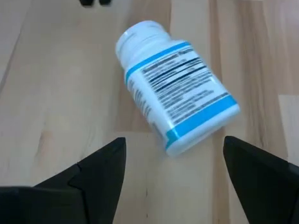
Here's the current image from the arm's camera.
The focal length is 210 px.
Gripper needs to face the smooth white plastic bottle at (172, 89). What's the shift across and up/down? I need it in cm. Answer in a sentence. In the wrist camera view, aligning the jaws with the smooth white plastic bottle at (172, 89) takes a move of 0.1 centimeters left and 2.7 centimeters up.
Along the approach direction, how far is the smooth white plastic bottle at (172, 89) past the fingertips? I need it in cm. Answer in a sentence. In the pointing direction, the distance still to close between the jaws and the smooth white plastic bottle at (172, 89) is 1.7 centimeters.
